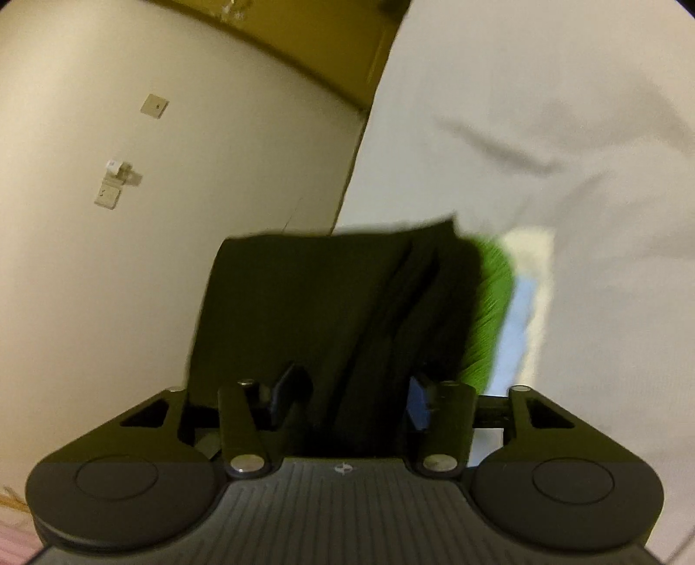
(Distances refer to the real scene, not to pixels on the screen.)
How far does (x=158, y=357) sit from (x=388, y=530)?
1.303m

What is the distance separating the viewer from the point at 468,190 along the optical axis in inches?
13.50

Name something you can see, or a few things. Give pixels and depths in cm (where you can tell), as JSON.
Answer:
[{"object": "green towel", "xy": [487, 313]}, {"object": "cream wall", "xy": [130, 260], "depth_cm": 99.7}]

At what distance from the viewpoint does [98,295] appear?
926 mm

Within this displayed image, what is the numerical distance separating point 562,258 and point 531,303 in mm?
51

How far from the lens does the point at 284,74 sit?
4.131ft

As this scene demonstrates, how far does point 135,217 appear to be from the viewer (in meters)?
0.988

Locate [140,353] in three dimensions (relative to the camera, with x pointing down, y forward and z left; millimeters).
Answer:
(219, 1047, 797)

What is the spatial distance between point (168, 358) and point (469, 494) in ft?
4.303

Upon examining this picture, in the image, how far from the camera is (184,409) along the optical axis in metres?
0.075

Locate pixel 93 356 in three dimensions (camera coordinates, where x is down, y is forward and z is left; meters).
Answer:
(0.223, 0.922, 0.956)

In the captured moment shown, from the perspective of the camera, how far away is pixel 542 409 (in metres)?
0.076

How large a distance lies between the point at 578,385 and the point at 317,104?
1596mm

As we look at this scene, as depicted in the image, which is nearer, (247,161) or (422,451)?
(422,451)

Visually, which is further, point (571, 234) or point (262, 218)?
point (262, 218)

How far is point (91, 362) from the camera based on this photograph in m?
0.917

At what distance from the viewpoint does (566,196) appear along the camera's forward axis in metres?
0.248

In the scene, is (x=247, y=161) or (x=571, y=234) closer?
(x=571, y=234)
